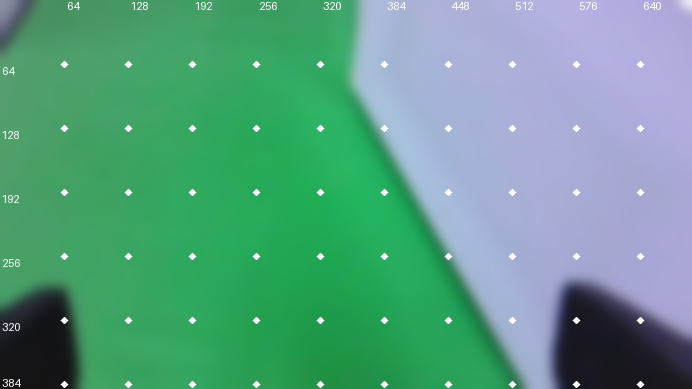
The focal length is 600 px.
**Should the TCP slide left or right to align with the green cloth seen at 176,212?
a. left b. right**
a

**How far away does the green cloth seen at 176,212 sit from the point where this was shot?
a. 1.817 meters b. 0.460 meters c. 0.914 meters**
b

